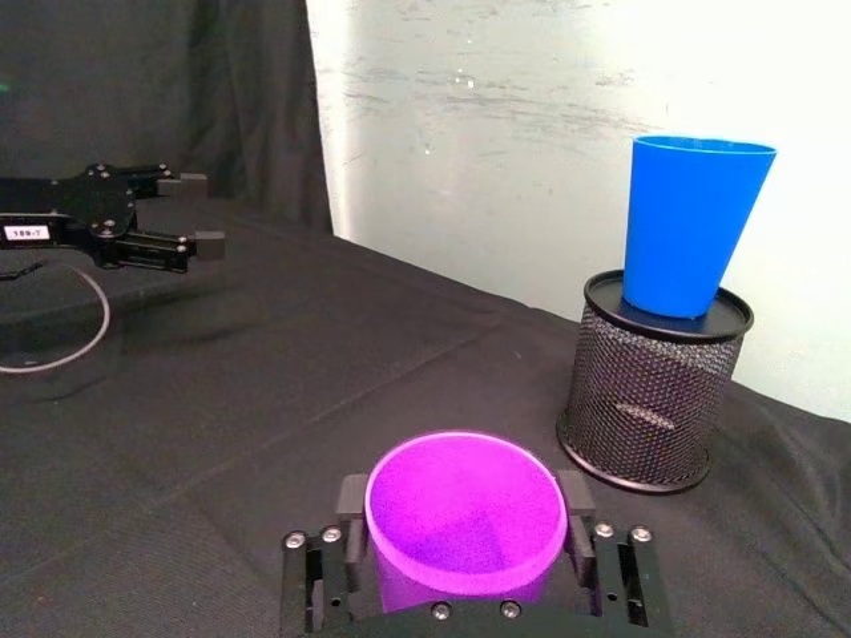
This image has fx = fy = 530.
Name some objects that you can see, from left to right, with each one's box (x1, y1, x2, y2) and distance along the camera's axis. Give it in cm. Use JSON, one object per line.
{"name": "black mesh holder", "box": [557, 271, 753, 492], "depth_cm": 26.7}
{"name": "blue plastic cup", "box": [624, 136, 777, 318], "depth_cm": 23.5}

